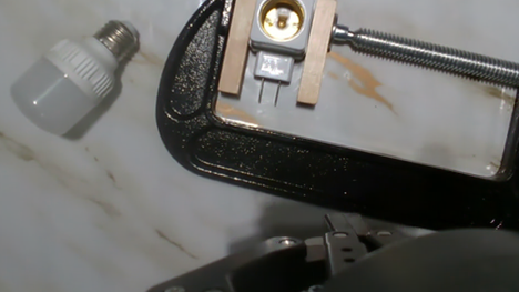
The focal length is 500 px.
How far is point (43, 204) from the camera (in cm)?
37.9
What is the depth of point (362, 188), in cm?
36.3
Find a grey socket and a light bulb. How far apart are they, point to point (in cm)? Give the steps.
Grey socket: at (282, 19), depth ≈ 35.2 cm
Light bulb: at (73, 74), depth ≈ 33.1 cm
Offset in the image plane ≈ 14.4 cm
Depth offset = 35.2 - 33.1 = 2.1 cm
Distance = √(offset in the image plane² + depth offset²) = √(14.4² + 2.1²) = 14.6 cm
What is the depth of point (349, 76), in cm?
37.6
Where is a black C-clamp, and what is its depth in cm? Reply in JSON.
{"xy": [341, 169], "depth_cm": 36.3}
